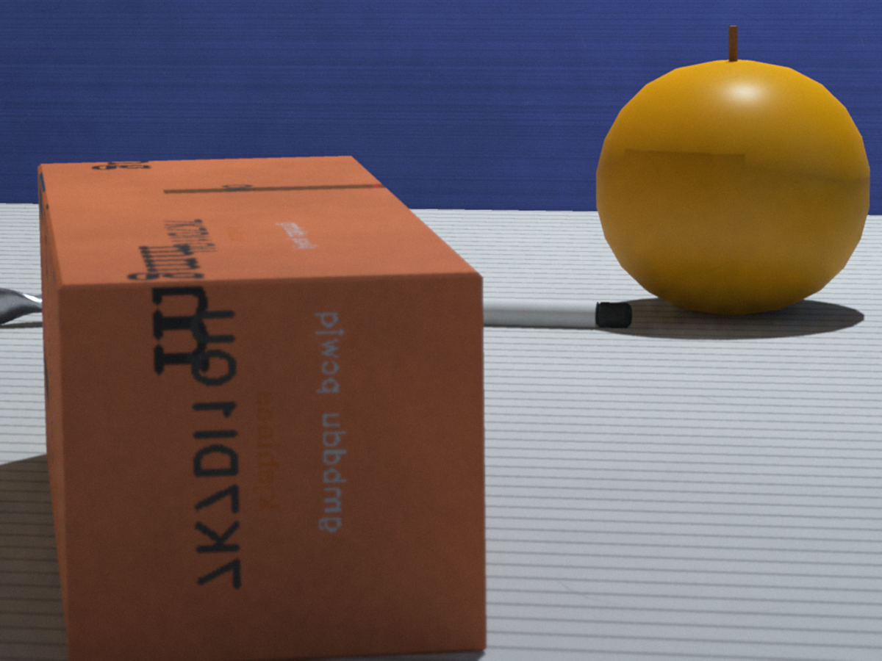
Query: camera to the box near (x=259, y=414) distance pls
(in millimeters) Answer in a sentence.
Result: The camera is 570 millimeters from the box near (x=259, y=414).
Query: The point at (x=165, y=398) nearer to the lens than the point at (x=519, y=155)?
Result: yes
Query: Tell me how far into the scene the point at (x=261, y=271) sits, measured from the camera. (in millimeters) Answer in a sentence.
Result: That's 576 millimeters.
Query: Okay, the point at (x=74, y=231) versus the point at (x=303, y=82): which one's closer to the camera? Answer in a sentence.
Result: The point at (x=74, y=231) is closer to the camera.
